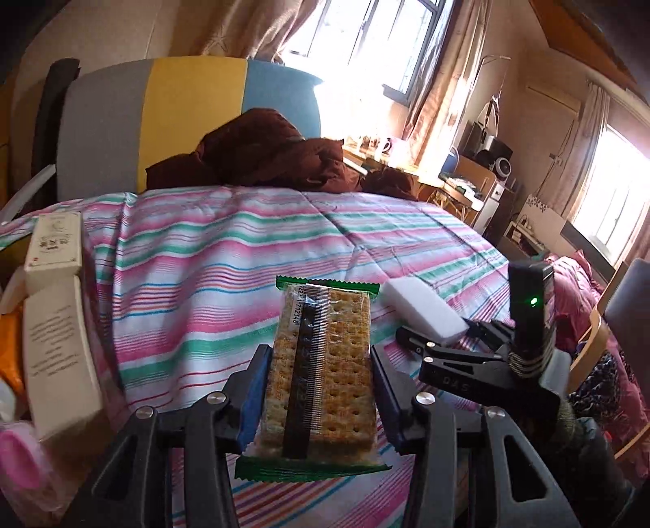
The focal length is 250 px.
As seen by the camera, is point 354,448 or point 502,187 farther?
point 502,187

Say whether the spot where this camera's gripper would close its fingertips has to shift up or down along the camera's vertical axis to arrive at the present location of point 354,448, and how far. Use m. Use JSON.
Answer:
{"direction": "down", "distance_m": 0.030}

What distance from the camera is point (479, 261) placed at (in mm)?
488

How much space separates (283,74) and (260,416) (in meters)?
1.12

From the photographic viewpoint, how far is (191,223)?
0.928 ft

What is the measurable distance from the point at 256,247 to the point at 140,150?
30.04 inches

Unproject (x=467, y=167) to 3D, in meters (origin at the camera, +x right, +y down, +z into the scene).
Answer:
(1.338, -1.057, 1.786)

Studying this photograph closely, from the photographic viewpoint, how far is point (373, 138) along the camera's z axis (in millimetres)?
1244

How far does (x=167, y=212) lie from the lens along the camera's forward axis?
293mm

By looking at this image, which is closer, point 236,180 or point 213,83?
point 236,180

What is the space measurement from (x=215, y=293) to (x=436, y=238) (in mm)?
471

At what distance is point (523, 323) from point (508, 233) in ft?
9.19

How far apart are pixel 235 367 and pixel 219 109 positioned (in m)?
0.92

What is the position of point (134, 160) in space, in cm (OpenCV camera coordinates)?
(-64.7, -43.2, 61.5)

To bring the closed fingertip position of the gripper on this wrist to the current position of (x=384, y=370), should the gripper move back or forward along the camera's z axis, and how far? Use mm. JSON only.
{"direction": "back", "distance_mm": 36}

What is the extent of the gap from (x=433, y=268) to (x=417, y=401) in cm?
35.4

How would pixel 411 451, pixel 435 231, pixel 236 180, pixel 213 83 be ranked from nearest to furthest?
pixel 411 451, pixel 236 180, pixel 435 231, pixel 213 83

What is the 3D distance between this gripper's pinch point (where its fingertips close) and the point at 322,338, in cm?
1.8

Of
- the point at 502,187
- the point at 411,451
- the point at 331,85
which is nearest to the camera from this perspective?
the point at 411,451

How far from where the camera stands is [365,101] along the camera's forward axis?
1.12 m

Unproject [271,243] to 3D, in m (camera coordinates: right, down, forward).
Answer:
(-0.060, -0.052, 0.307)

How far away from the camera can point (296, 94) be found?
0.81 metres

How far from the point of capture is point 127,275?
0.19 m

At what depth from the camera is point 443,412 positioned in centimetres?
6.6

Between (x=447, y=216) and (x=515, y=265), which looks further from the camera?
(x=447, y=216)

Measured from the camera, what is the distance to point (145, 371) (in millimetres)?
133

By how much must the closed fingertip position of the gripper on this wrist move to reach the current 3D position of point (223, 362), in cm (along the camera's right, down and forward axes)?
(-6.9, 2.2, 3.4)
